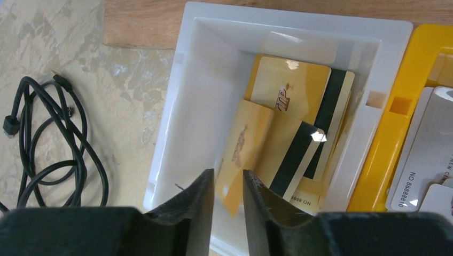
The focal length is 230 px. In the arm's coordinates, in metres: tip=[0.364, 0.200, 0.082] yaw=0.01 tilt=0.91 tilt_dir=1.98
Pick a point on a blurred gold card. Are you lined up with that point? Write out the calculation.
Blurred gold card: at (243, 149)
Where the gripper would land, going straight down: (261, 160)
Error right in the image ~ -0.010 m
Error up in the image ~ 0.011 m
Image right, in the arm's axes = (cos(yaw), sin(yaw)) = (cos(0.01), sin(0.01)) = (1.000, 0.010)
Image up, in the arm's axes = (-sin(yaw), cos(yaw)) = (-0.010, 1.000)
Move = error right * image right + error up * image up = -0.010 * (1.000, 0.010) + 0.011 * (-0.010, 1.000) = (-0.010, 0.011) m
Goal = tip + move = (0.364, 0.200) + (-0.010, 0.011) = (0.354, 0.211) m
Length of the move = sqrt((-0.010)**2 + 0.011**2) = 0.015 m
Lined up (within 0.02 m)? 0.015 < 0.02, so yes
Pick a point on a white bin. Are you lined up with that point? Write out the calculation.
White bin: at (176, 80)
Where the gripper would land, going straight down: (261, 160)
Error right in the image ~ -0.026 m
Error up in the image ~ 0.058 m
Image right, in the arm's axes = (cos(yaw), sin(yaw)) = (cos(0.01), sin(0.01)) = (1.000, 0.010)
Image up, in the arm's axes = (-sin(yaw), cos(yaw)) = (-0.010, 1.000)
Move = error right * image right + error up * image up = -0.026 * (1.000, 0.010) + 0.058 * (-0.010, 1.000) = (-0.027, 0.058) m
Goal = tip + move = (0.364, 0.200) + (-0.027, 0.058) = (0.337, 0.258) m
Length of the move = sqrt((-0.027)**2 + 0.058**2) = 0.064 m
Lined up (within 0.02 m)? 0.064 >= 0.02, so no
